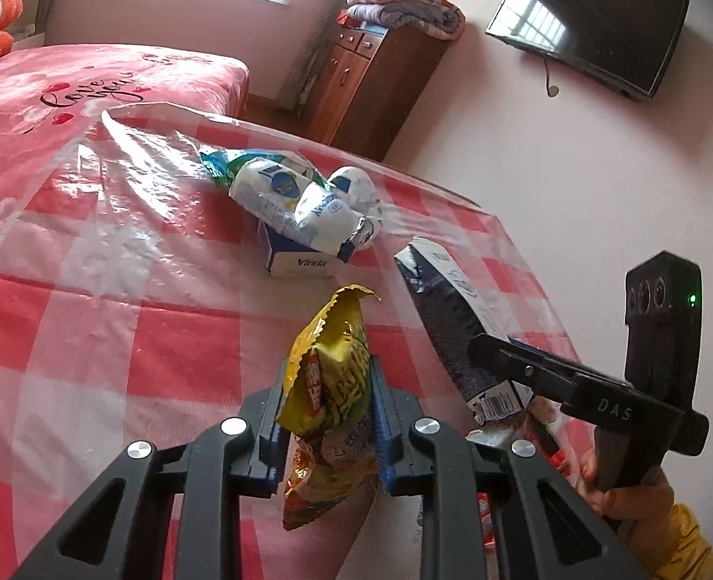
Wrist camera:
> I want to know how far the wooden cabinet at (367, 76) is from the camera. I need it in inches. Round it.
48
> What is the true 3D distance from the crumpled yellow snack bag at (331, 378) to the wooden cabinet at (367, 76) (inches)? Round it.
60
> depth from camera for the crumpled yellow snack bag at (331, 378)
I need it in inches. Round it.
3
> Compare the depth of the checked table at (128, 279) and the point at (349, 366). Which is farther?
checked table at (128, 279)
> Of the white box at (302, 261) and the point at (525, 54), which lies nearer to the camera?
white box at (302, 261)
